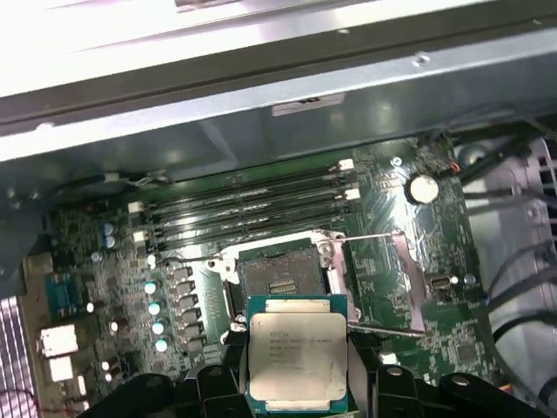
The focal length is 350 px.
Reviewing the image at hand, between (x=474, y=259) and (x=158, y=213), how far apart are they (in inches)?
9.06

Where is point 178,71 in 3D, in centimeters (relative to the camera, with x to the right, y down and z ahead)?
(-2.9, -4.2, 10.2)

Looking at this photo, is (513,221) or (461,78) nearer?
(461,78)

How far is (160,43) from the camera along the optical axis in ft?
0.900

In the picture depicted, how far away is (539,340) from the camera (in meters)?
0.261

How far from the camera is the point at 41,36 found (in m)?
0.274

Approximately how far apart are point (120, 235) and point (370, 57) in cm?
21.6

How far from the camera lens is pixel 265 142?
0.195m

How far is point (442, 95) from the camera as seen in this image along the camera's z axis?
0.504 ft

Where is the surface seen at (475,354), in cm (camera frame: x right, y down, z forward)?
(14.5, 10.3, 24.9)

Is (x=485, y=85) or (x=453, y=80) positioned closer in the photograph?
(x=453, y=80)

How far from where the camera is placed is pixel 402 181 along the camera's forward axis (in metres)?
0.252

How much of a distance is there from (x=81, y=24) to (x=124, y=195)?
0.148 meters

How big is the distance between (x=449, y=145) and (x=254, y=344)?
0.660 ft

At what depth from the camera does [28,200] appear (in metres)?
0.198

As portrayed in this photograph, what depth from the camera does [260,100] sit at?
10.3cm

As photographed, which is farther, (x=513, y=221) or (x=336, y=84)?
(x=513, y=221)
